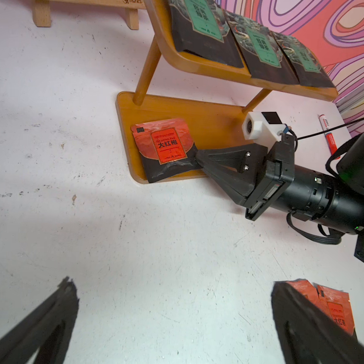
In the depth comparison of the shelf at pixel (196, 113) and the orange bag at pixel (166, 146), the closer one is the orange bag.
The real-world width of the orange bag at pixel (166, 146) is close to 0.075 meters.
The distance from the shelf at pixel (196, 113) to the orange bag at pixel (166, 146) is 0.115 meters.
